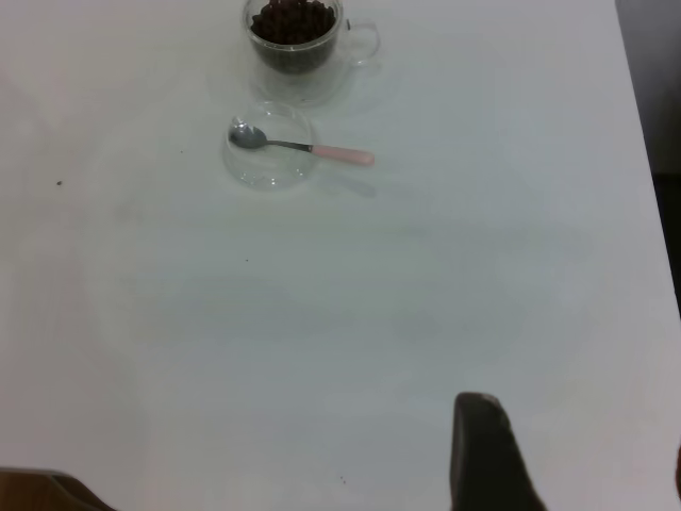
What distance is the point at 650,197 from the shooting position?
0.545m

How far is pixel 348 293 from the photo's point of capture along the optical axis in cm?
50.7

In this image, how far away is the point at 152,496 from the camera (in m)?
0.438

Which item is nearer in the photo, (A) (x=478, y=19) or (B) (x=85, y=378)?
(B) (x=85, y=378)

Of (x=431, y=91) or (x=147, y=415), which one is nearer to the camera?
(x=147, y=415)

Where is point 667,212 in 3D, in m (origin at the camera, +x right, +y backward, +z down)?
(0.634, -1.246, -0.094)

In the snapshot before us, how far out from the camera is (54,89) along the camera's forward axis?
0.609 m

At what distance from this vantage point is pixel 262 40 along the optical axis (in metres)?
0.543

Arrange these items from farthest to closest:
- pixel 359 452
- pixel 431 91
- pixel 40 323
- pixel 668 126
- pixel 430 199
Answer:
pixel 668 126, pixel 431 91, pixel 430 199, pixel 40 323, pixel 359 452

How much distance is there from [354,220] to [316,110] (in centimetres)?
12.4

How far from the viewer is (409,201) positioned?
0.547m

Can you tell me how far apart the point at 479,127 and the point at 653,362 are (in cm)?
24.4

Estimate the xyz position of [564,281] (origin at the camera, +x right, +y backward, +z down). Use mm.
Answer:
(179, -509, 16)

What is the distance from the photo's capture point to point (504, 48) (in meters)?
0.628

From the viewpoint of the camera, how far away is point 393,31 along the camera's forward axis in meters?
0.641

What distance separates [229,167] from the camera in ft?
1.852

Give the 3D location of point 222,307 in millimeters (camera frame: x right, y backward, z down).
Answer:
(-87, -502, 35)

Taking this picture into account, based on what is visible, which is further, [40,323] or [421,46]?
[421,46]

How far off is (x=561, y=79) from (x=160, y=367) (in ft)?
1.445

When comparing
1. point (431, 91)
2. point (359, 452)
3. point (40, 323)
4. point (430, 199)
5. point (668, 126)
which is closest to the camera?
point (359, 452)

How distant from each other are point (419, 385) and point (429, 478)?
0.064 meters

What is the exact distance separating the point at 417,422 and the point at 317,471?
7.8 cm

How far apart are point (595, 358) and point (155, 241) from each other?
35.3cm
